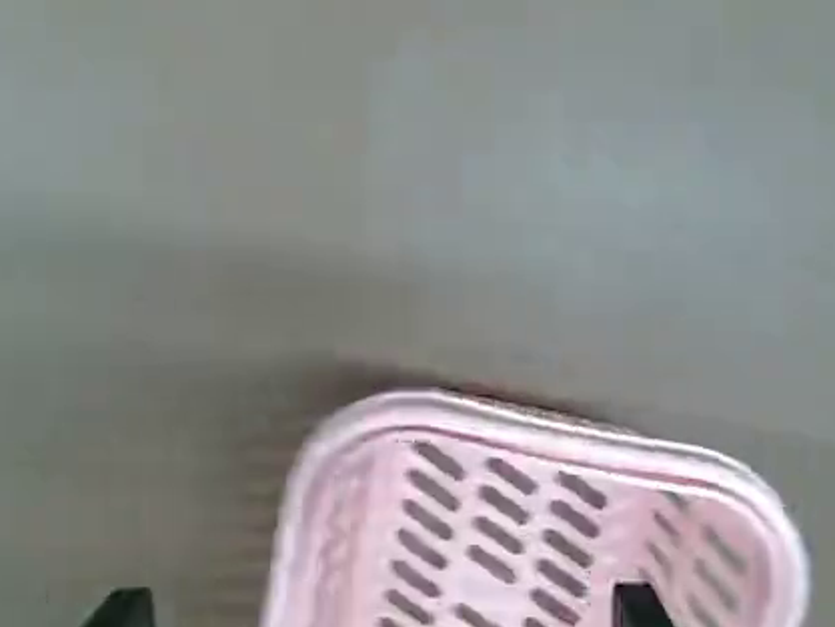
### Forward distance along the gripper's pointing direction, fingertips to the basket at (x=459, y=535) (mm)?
about 281 mm

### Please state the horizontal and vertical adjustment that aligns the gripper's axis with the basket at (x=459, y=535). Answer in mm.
right: 22 mm, then down: 104 mm

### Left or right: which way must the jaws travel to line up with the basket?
right

